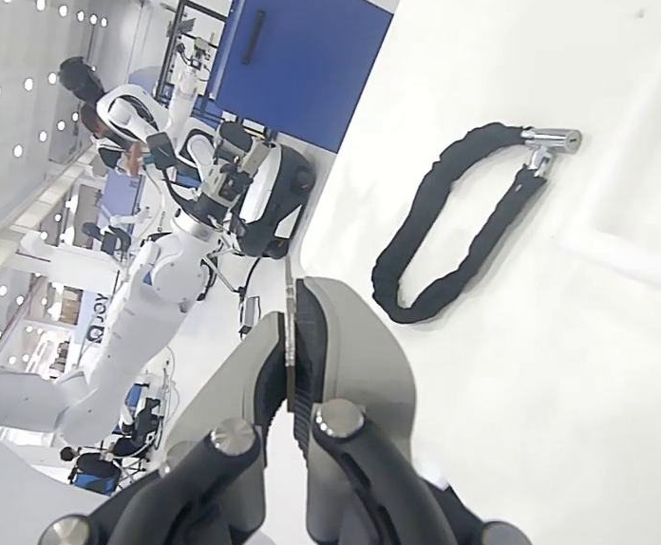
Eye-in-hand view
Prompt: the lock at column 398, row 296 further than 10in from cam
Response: Yes

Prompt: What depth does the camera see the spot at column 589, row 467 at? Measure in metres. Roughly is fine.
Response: 0.31m

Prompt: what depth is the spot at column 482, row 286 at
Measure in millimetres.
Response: 450mm

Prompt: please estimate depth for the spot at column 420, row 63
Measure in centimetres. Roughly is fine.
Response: 68cm

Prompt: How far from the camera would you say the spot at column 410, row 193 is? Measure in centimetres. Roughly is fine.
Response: 61cm

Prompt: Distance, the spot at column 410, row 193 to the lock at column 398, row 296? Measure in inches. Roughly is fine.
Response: 5in

